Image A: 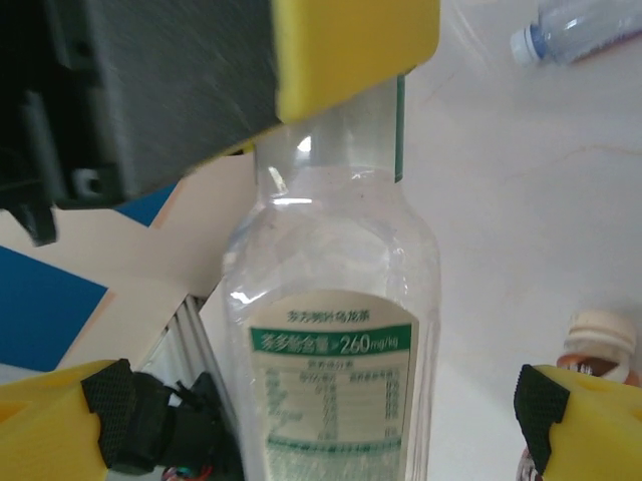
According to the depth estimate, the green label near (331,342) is 0.09 meters from the camera.
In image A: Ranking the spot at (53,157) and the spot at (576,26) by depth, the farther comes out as the spot at (576,26).
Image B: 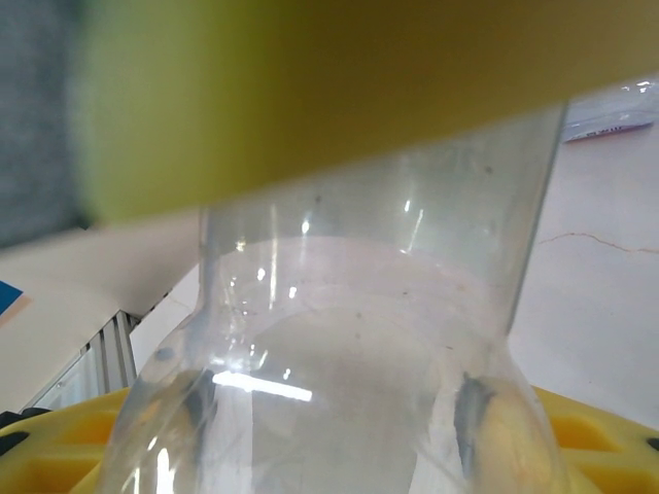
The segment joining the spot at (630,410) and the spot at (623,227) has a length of 0.13 meters.
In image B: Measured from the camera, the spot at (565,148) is 0.35 meters away.
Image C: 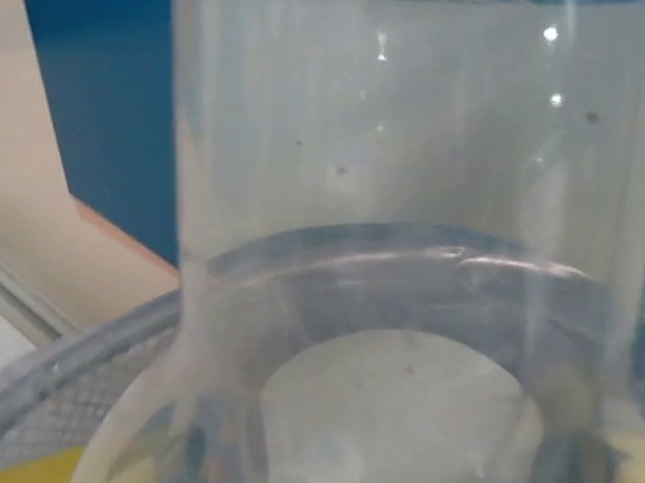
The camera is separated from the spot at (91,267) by 0.47 meters.
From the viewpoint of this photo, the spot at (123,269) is 0.43 meters away.
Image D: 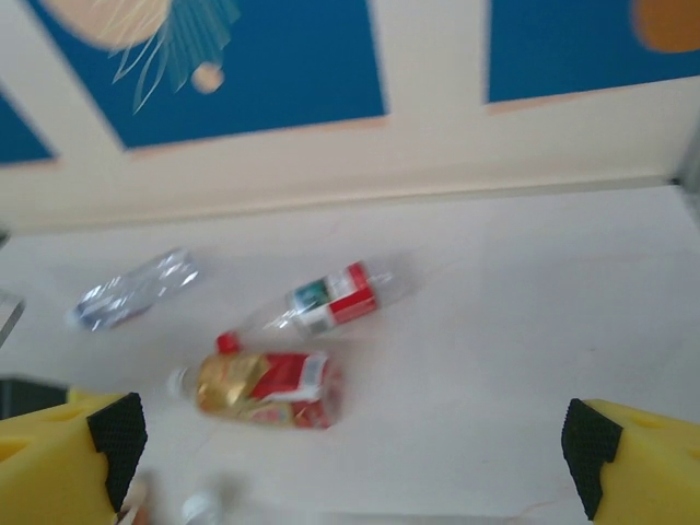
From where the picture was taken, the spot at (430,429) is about 0.41 meters away.
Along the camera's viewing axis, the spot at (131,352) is 0.56 meters out.
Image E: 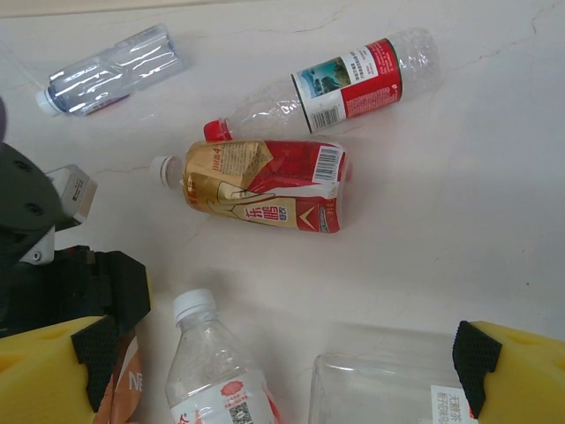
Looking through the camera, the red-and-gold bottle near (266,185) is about 0.28 meters away.
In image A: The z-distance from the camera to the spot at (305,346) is 0.09 meters.
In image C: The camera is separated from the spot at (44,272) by 0.54 meters.
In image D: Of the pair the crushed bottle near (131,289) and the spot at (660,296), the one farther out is the crushed bottle near (131,289).
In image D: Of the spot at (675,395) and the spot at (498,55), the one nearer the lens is the spot at (675,395).
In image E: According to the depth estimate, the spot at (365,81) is 0.30 meters from the camera.
